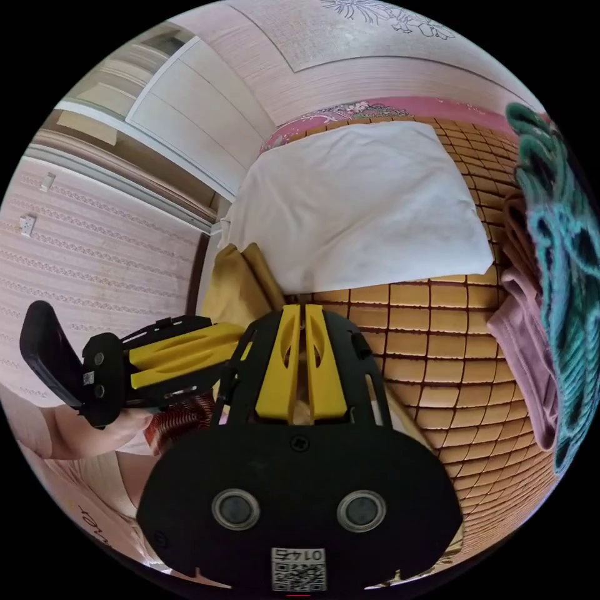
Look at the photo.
Query: How far does the camera sit from the point at column 278, row 219?
A. 0.03m
B. 0.20m
C. 0.06m
D. 0.11m
Result: B.
Query: From where this photo was taken, how far away is the point at column 299, row 200?
A. 0.19m
B. 0.29m
Result: A.
Query: How far is the point at column 294, row 244 from where the picture was taken?
A. 0.12m
B. 0.19m
Result: B.
Query: What's the z-distance of the point at column 402, row 413 from the camera?
A. 0.06m
B. 0.12m
C. 0.03m
D. 0.01m
Result: B.
Query: Could you estimate how far the point at column 280, row 252 is from the camera?
A. 0.13m
B. 0.19m
Result: B.
Query: I need the actual distance from the point at column 299, row 200 to the point at column 294, row 244, not the on-screen one.
A. 0.02m
B. 0.01m
C. 0.03m
D. 0.06m
Result: D.
